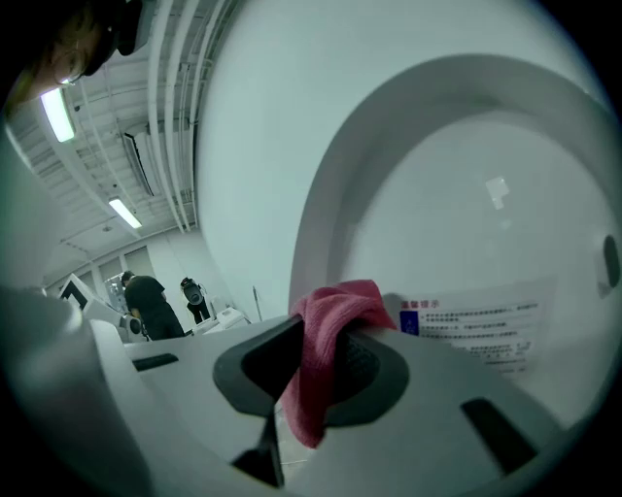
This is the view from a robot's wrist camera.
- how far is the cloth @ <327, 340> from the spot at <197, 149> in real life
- around 195.8 cm
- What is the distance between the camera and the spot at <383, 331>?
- around 5.8 cm
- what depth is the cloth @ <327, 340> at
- around 6.4 cm
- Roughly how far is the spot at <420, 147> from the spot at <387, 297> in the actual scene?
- around 14.0 cm
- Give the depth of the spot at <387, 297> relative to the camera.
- around 13.0 cm
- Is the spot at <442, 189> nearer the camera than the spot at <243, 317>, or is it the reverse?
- the spot at <442, 189>
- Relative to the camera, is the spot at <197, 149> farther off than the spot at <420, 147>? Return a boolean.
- true
